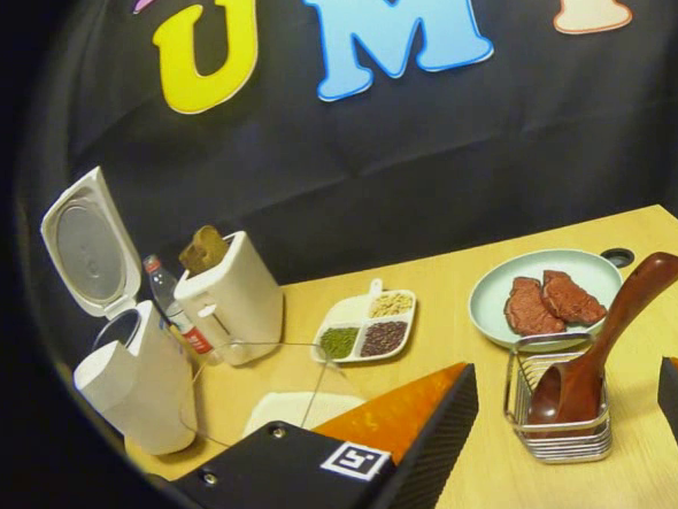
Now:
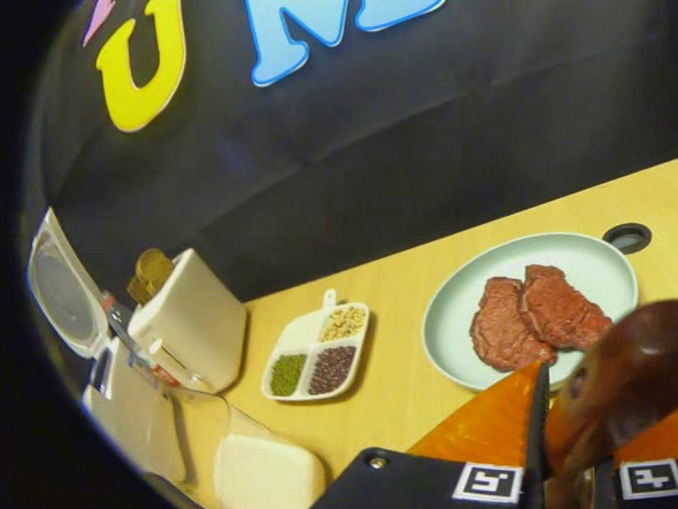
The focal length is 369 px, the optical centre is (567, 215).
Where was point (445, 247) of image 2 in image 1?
[475, 254]
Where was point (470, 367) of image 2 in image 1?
[505, 334]
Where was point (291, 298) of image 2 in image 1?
[333, 284]
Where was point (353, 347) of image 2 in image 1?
[403, 322]
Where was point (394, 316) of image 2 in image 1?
[435, 302]
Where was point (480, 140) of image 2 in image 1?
[507, 174]
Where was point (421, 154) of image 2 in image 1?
[457, 179]
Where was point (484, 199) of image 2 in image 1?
[502, 221]
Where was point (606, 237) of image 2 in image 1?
[603, 255]
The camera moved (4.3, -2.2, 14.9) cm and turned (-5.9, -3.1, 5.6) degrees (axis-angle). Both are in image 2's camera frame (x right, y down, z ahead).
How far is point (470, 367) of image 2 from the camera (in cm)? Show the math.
In image 1: (505, 334)
Lens distortion: too large to triangulate
Estimated depth: about 27.5 cm
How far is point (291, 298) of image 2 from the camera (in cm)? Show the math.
In image 1: (333, 284)
Lens distortion: too large to triangulate
Estimated depth: about 44.5 cm
